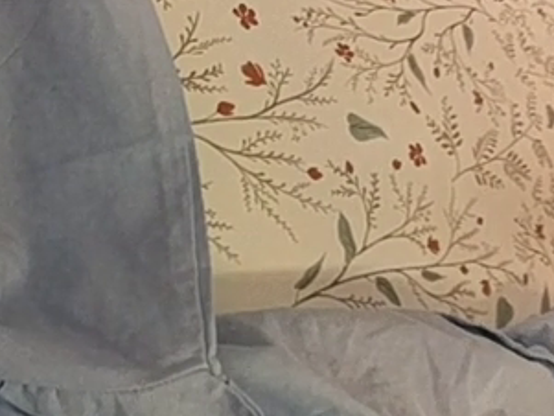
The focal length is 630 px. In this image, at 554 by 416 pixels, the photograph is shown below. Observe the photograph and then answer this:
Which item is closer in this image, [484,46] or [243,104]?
[243,104]

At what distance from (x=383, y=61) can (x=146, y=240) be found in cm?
24.8

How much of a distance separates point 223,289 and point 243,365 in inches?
3.12

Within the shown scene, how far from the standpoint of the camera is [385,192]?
37.6 cm

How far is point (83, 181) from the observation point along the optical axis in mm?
248

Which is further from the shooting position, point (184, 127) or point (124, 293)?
point (184, 127)

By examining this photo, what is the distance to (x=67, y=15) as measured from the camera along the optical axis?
25.7 cm

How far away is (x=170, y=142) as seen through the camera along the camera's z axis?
0.832 ft

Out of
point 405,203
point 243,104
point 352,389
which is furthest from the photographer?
point 405,203

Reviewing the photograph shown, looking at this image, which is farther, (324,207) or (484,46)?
(484,46)

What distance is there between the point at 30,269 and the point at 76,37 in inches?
4.06

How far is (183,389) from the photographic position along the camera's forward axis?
0.642ft

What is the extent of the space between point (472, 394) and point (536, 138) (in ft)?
0.99

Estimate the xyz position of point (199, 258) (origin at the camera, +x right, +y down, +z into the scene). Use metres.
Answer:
(-0.028, 0.018, 0.226)

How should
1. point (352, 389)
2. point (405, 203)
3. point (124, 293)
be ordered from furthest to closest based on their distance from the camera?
point (405, 203) → point (352, 389) → point (124, 293)

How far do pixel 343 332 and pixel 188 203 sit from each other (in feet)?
0.30

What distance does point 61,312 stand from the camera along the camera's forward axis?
21.5cm

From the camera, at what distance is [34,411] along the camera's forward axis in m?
0.20

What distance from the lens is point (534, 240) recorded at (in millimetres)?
460

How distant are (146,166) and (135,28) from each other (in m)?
0.06

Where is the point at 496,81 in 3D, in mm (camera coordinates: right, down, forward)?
(185, -103, 499)

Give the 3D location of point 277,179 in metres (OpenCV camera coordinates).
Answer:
(0.000, -0.015, 0.331)

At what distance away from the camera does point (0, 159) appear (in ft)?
0.82
